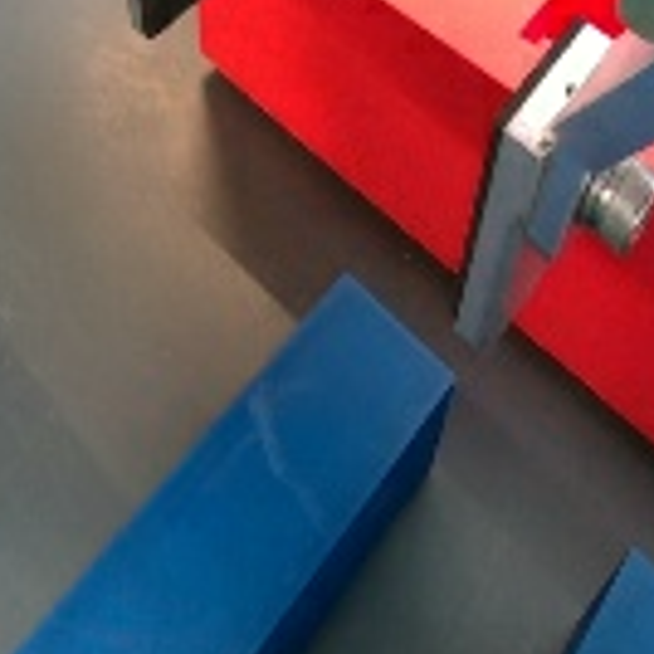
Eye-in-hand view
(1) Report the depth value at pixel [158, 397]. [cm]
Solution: 18.6 cm
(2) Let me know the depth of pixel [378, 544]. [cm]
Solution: 17.3 cm
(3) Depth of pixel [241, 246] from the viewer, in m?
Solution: 0.209 m
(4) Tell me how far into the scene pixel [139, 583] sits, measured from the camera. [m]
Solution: 0.135 m
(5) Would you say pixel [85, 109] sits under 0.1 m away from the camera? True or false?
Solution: false
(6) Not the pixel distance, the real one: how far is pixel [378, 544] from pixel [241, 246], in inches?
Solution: 2.9 in
